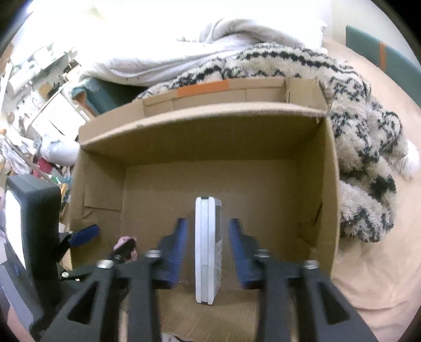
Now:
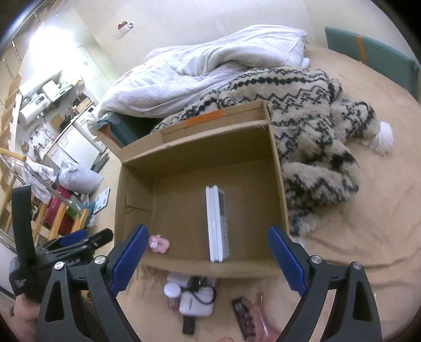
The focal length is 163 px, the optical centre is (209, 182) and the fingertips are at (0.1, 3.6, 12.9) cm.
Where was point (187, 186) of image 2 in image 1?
[170, 182]
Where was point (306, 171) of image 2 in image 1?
[346, 194]
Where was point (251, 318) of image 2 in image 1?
out of view
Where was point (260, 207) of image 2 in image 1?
[272, 230]
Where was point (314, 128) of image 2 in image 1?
[355, 132]
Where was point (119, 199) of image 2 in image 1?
[75, 198]
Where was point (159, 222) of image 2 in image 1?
[130, 226]
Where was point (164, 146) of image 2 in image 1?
[142, 123]
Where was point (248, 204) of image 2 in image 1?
[255, 223]
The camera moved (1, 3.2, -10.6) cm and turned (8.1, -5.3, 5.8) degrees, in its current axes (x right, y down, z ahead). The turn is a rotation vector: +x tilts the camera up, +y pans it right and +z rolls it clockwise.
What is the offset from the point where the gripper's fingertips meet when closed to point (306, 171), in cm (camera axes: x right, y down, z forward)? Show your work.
In image 1: (346, 194)
Lens distortion: too large to triangulate
Depth by eye ≈ 21.8 cm
Right of the camera ≈ 15.1 cm
Down from the camera ≈ -1.7 cm
From the fingertips = (right, down, depth) - fingertips = (15.1, -1.7, 21.8) - (0.1, 3.6, 12.9) = (15.0, -5.3, 8.9) cm
Between the fingers? no
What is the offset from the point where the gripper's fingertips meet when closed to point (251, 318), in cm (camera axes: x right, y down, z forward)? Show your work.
In image 1: out of view, so can't triangulate
Depth by eye ≈ 17.3 cm
Right of the camera ≈ 6.3 cm
Down from the camera ≈ 20.2 cm
From the fingertips = (right, down, depth) - fingertips = (6.3, 20.2, 17.3) - (0.1, 3.6, 12.9) = (6.2, 16.6, 4.4) cm
Between the fingers? no
